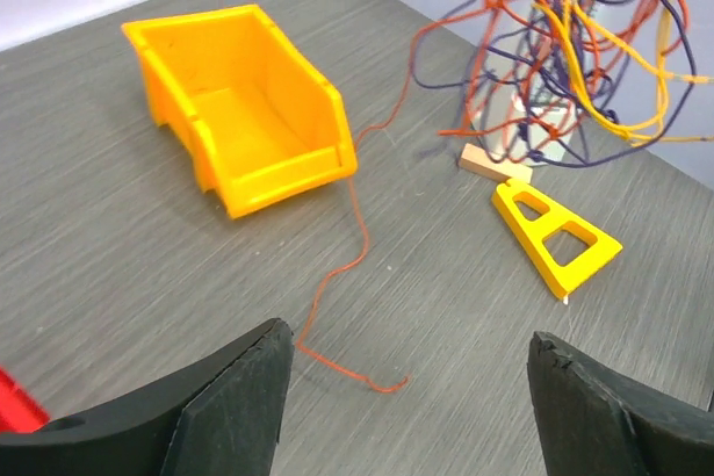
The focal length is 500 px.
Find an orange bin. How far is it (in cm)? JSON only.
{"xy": [243, 98], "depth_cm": 49.6}
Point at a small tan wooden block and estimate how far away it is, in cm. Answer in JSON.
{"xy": [499, 171], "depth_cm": 51.3}
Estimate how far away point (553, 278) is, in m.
0.451
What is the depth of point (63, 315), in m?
0.340
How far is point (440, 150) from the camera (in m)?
0.530
